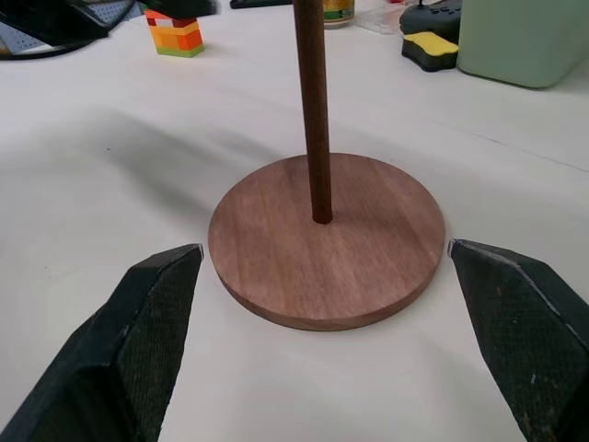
1. Is point (x=154, y=418) or is point (x=386, y=177) the farther one from the camera?
point (x=386, y=177)
2. I'd like to know how much farther point (x=44, y=160) is than point (x=152, y=344) from where the camera is. Give it in mm.
244 millimetres
3. Tell me: point (x=190, y=296) or point (x=79, y=273), which is nearer the camera?
point (x=190, y=296)
4. Given 100 millimetres, is point (x=533, y=182) nearer the camera than that? Yes or no?
no
5. Taking depth into account, what's the distance between point (x=154, y=418) and point (x=44, y=160) in mm?
321 millimetres
